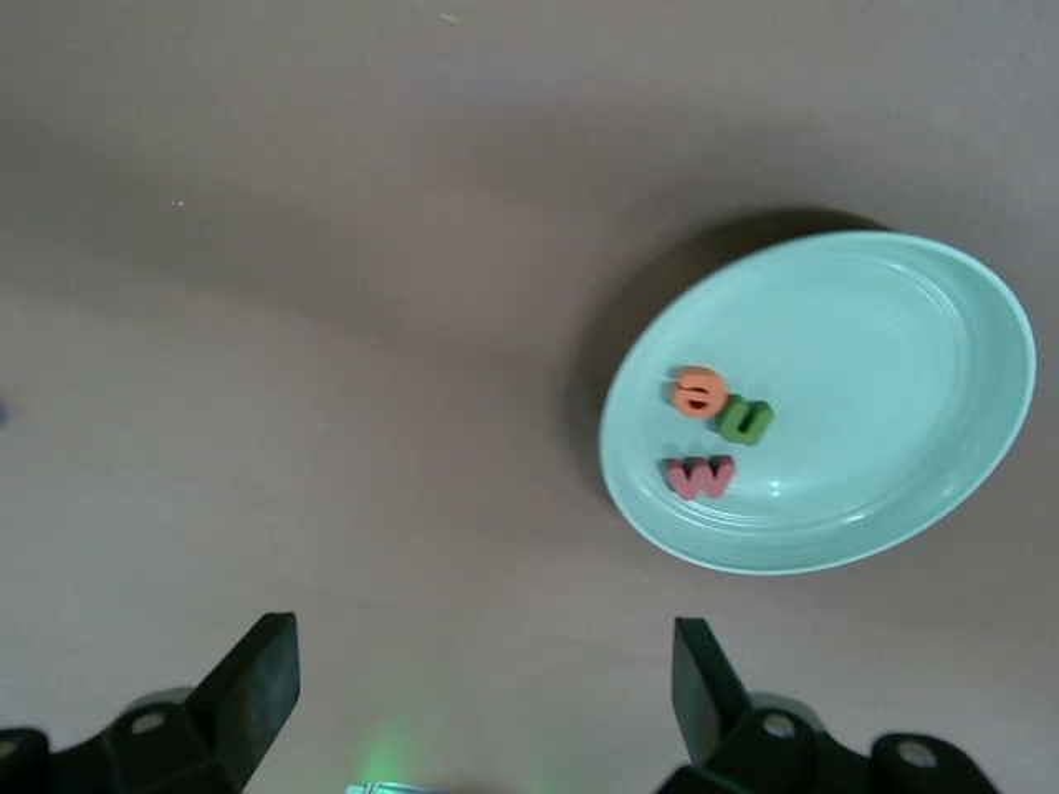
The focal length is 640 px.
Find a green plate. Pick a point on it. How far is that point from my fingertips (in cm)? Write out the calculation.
Where the fingertips would meet: pixel (491, 632), depth: about 16.4 cm
Green plate: pixel (894, 331), depth: about 29.7 cm
Forward = object depth - fingertip depth = 29.7 - 16.4 = 13.3 cm
Right of the fingertips: about 17.9 cm
Down from the fingertips: about -9.1 cm
Distance = sqrt(forward^2 + right^2 + down^2) = sqrt(13.3^2 + 17.9^2 + (-9.1)^2) = 24.1 cm
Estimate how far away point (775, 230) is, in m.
0.28
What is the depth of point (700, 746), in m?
0.12
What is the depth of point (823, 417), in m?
0.33
